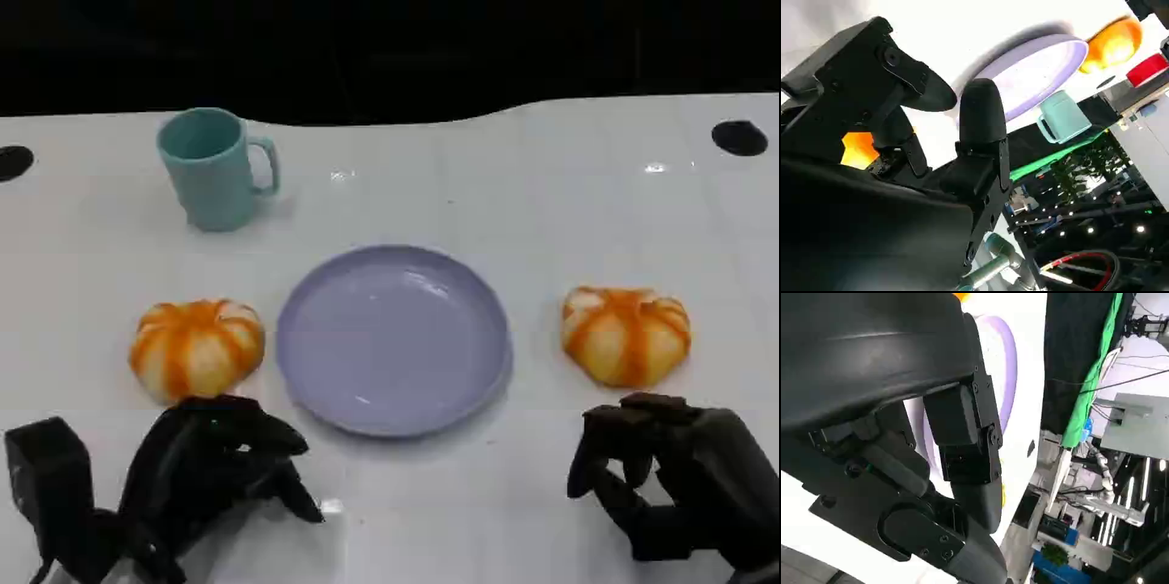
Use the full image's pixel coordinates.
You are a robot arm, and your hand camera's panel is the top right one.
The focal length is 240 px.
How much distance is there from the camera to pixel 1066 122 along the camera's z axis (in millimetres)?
483

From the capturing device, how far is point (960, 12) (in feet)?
0.56

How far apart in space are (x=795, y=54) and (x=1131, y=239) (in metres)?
4.94

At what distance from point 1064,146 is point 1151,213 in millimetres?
3986

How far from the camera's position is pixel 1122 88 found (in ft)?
6.00

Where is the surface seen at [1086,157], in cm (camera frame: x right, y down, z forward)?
(185.6, 17.0, 393.9)

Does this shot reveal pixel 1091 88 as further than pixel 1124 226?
No

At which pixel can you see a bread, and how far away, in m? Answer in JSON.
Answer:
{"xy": [1111, 44], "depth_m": 0.317}

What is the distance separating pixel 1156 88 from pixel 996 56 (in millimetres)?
1871

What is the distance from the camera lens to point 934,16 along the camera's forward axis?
16.1cm

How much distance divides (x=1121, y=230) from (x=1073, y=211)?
2.741 ft

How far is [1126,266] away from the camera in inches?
139.01

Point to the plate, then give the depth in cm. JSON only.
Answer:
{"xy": [1035, 69], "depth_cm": 32.5}

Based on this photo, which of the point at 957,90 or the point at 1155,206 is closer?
the point at 957,90

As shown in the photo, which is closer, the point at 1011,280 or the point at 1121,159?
the point at 1011,280

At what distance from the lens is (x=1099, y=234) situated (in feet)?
14.16

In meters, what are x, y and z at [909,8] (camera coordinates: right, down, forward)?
(-0.041, -0.087, 0.147)

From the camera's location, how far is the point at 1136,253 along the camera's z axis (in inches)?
143.41

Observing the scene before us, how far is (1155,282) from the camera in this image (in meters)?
3.02
